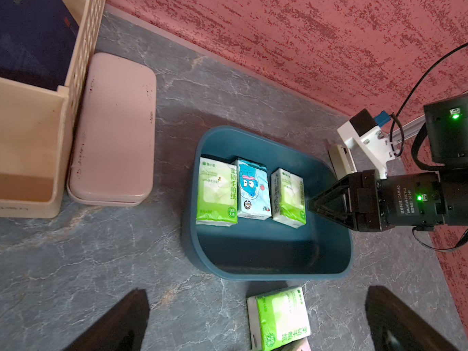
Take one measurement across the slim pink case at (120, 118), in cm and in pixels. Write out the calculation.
Real size ≈ 16.3 cm
Edges: (106, 205), (130, 61)
Apparent size = √((130 − 106)² + (205 − 61)²) = 146 px
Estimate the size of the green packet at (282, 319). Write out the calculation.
Real size ≈ 7.5 cm
Edges: (249, 326), (307, 314)
Apparent size = √((307 − 249)² + (326 − 314)²) = 59 px
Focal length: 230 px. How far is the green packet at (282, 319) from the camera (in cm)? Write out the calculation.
Distance = focal length × real size ÷ apparent size = 230 × 7.5 ÷ 59 = 29.2 cm
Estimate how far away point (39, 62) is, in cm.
20.7
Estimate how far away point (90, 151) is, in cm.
21.9
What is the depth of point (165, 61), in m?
0.346
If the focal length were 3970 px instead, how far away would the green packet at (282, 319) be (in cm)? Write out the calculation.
Distance = focal length × real size ÷ apparent size = 3970 × 7.5 ÷ 59 = 504.7 cm
